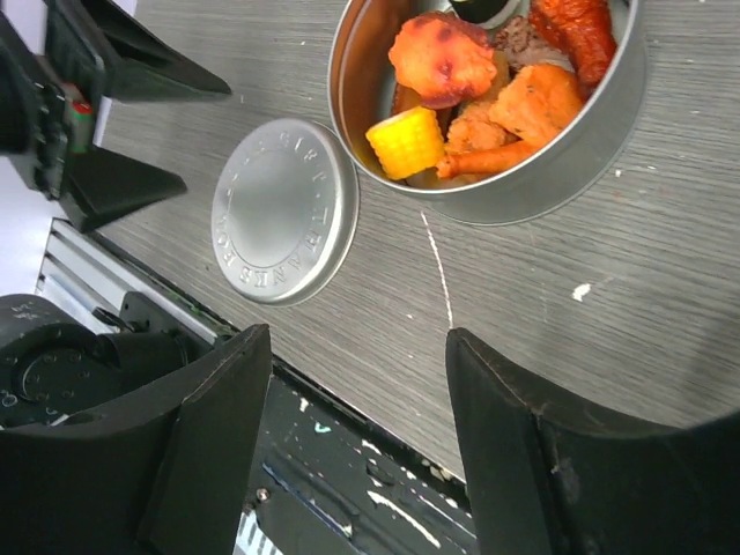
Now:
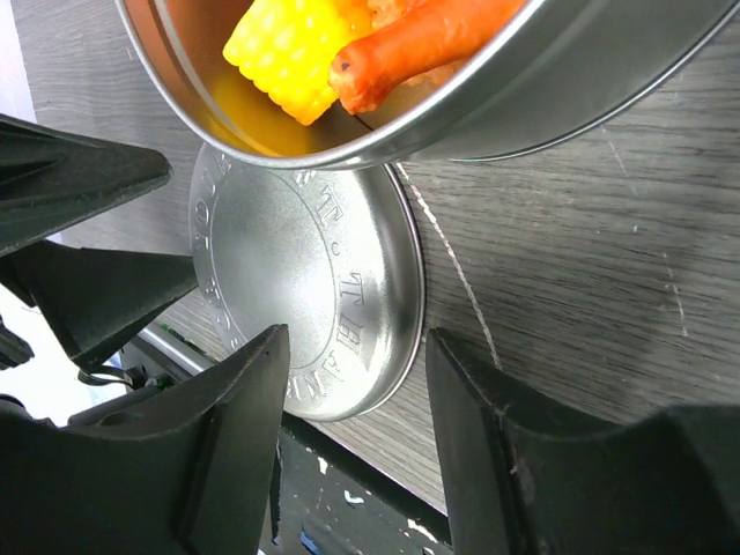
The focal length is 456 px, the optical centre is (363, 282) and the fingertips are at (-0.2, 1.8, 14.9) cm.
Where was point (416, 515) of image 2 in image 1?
[370, 435]
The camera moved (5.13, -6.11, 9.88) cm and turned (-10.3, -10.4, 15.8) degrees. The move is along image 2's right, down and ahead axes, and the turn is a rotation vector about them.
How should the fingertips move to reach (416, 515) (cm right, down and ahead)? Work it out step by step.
In image 1: (370, 435)
Lens distortion: small
With the camera's turn undone = (370, 435) rotated by (10.3, 10.4, -15.8) degrees = (481, 333)
Shift in y = 333 - 515 = -182 px
Pixels from centre = 333 - 282 = 51 px
Depth = (focal length · move down - pixels from centre · move ahead) / shift = (456 · (-6.11) - 51 · 9.88) / (-182) = (-2786.16 - 503.88) / (-182) = -3290.04 / (-182) = 18.1 cm
Right of the camera = (x - centre x) · depth / focal length = (416 - 363) · 18.1 / 456 = 2.1 cm
Down from the camera = (y - centre y) · depth / focal length = (515 - 282) · 18.1 / 456 = 9.2 cm
From the fingertips = (right, down, depth) - fingertips = (2.1, 9.2, 18.1) - (-0.2, 1.8, 14.9) = (2.3, 7.4, 3.2) cm
If I closed now, would that point be between the fingertips? no
